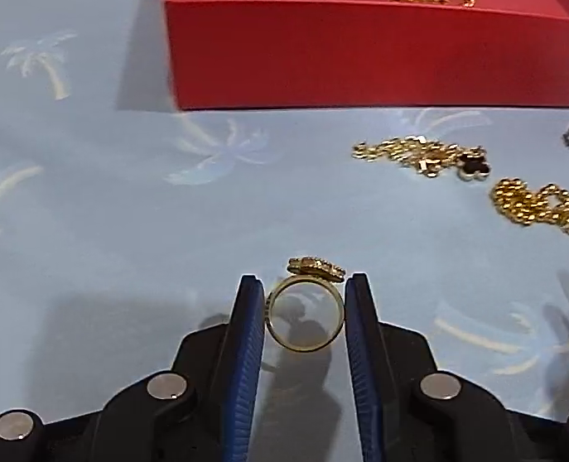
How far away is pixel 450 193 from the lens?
175 mm

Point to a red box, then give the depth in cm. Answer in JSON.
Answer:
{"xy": [385, 58], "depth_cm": 17.5}

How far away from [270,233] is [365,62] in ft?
0.234

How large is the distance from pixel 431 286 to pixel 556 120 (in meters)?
0.111

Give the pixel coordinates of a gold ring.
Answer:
(304, 319)

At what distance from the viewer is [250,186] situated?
0.172 metres

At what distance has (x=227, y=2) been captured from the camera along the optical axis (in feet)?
0.493

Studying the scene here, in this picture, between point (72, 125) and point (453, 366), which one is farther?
point (72, 125)

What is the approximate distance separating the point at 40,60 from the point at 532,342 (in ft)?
0.742

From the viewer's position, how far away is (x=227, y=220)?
0.163 meters

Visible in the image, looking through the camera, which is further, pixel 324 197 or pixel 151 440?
pixel 324 197

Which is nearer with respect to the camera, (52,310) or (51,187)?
(52,310)

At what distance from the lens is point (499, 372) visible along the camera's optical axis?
13.7 cm

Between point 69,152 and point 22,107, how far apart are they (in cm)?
3.8

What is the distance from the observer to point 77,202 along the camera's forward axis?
0.533 feet

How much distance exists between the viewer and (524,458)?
6.6 centimetres

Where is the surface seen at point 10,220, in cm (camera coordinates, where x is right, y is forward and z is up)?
(-9.3, 15.6, 0.1)

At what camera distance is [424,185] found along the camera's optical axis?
0.577 feet

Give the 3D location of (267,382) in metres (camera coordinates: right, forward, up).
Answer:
(-0.005, 0.134, -0.041)
